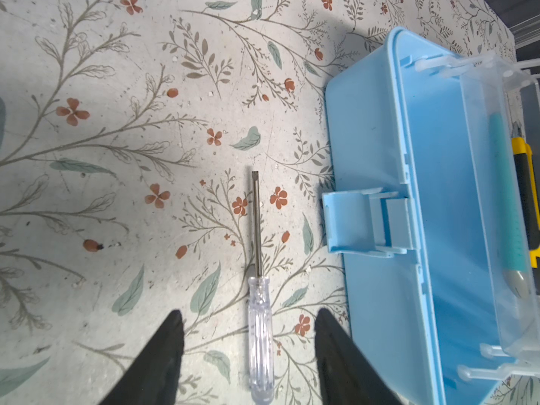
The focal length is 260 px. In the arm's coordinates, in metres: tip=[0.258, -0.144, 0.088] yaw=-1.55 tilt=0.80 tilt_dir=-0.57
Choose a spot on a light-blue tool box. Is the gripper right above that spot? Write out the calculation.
Light-blue tool box: at (453, 323)
Going straight down, the gripper lands at: (185, 285)
Error right in the picture: about 0.282 m
Error up in the picture: about -0.063 m
Picture right, in the arm's axes = (cos(yaw), sin(yaw)) = (cos(-1.55), sin(-1.55)) = (0.021, -1.000)
Picture up, in the arm's axes = (-sin(yaw), cos(yaw)) = (1.000, 0.021)
Move = error right * picture right + error up * picture up = 0.282 * (0.021, -1.000) + (-0.063) * (1.000, 0.021) = (-0.057, -0.283) m
New position = tip + move = (0.258, -0.144) + (-0.057, -0.283) = (0.201, -0.427) m
Length of the move = sqrt((-0.057)^2 + (-0.283)^2) = 0.289 m
Lined up (within 0.02 m)? 0.289 >= 0.02, so no
